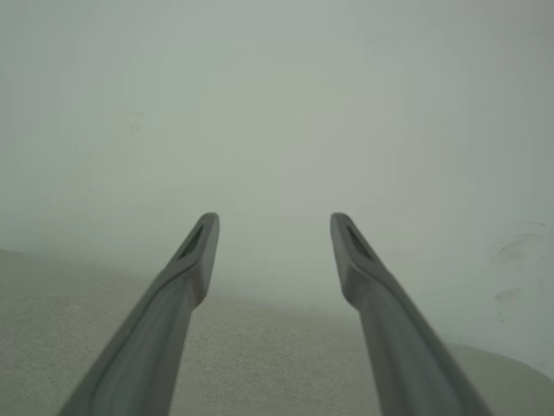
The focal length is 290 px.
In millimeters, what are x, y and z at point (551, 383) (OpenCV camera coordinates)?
(372, 238, 367)

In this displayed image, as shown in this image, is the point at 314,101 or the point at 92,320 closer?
the point at 92,320

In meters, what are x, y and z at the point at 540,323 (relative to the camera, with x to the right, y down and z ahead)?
(0.495, 0.217, 0.517)

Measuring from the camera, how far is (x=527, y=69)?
1.380 feet

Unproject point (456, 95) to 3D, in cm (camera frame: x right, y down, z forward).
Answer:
(28.9, -18.3, 45.0)

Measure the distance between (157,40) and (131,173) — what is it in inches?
10.69

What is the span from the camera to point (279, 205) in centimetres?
55.6

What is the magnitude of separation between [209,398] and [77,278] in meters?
0.335

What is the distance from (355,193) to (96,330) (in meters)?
0.452

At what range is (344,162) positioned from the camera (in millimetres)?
511

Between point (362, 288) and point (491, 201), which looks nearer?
point (362, 288)

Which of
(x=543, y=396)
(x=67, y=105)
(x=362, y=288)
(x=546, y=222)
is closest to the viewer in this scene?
(x=362, y=288)

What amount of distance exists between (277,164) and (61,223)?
0.568 metres

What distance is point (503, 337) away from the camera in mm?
538

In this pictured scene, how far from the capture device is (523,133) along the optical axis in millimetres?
444

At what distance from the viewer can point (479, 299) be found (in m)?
0.528

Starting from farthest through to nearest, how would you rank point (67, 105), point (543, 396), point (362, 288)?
point (67, 105)
point (543, 396)
point (362, 288)

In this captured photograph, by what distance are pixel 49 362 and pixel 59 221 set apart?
50.2 cm

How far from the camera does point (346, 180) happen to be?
519mm

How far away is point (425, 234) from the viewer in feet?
1.698

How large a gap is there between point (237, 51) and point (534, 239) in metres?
0.619

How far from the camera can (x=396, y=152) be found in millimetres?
490
